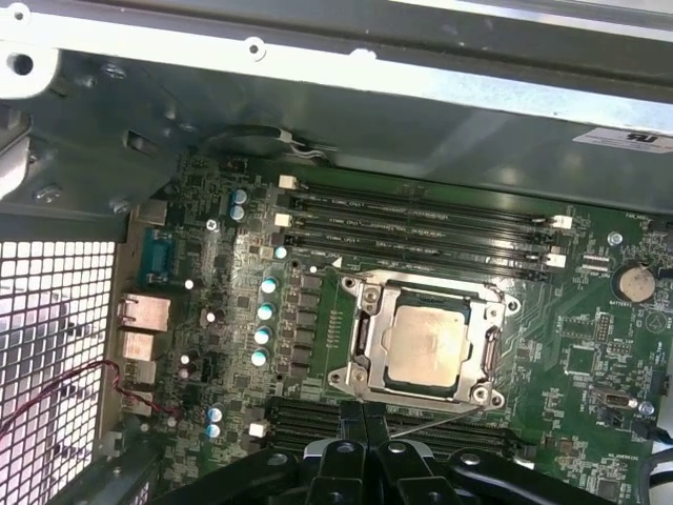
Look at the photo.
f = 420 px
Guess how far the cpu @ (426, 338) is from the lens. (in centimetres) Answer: 23.1 centimetres
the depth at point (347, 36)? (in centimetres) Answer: 8.6 centimetres
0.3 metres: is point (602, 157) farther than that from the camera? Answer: no
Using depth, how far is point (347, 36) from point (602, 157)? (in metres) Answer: 0.112 metres
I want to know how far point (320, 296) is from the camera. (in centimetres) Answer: 23.8 centimetres
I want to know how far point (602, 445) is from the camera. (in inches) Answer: 9.5 inches
